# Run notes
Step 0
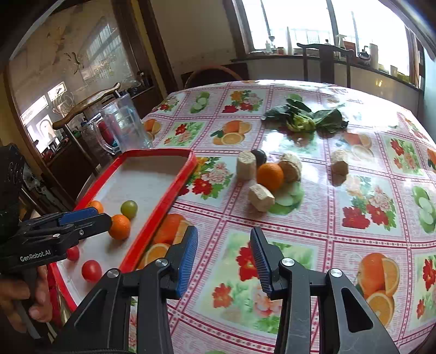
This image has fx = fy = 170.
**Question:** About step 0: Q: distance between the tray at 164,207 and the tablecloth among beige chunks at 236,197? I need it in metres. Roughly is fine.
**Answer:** approximately 0.09 m

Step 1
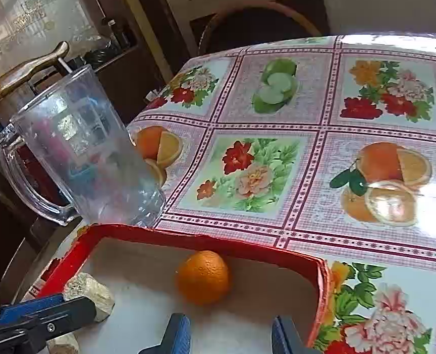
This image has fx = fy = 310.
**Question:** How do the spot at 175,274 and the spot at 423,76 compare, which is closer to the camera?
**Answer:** the spot at 175,274

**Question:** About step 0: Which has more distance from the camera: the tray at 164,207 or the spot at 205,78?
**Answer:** the spot at 205,78

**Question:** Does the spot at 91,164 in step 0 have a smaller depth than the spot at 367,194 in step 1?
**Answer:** no

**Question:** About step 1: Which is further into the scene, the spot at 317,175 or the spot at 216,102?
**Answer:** the spot at 216,102

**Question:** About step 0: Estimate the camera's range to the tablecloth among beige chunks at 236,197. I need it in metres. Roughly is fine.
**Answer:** approximately 0.21 m

